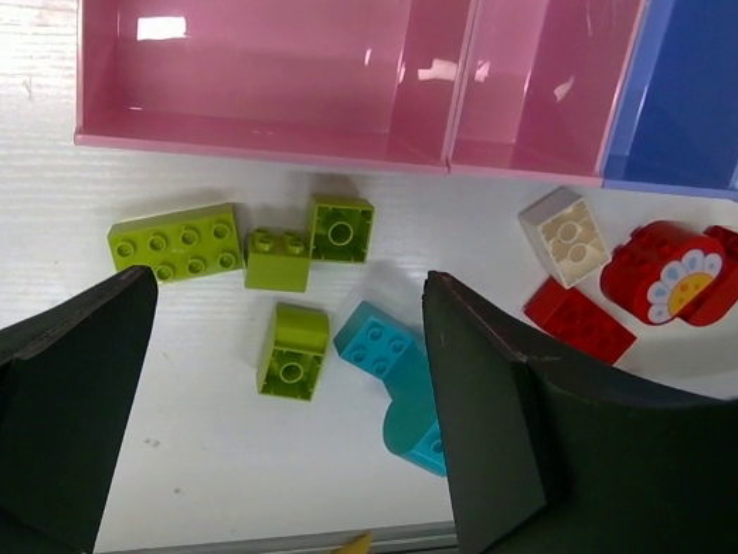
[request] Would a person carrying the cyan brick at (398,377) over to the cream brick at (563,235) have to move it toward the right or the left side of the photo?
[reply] right
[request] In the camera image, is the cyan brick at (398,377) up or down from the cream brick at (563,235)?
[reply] down
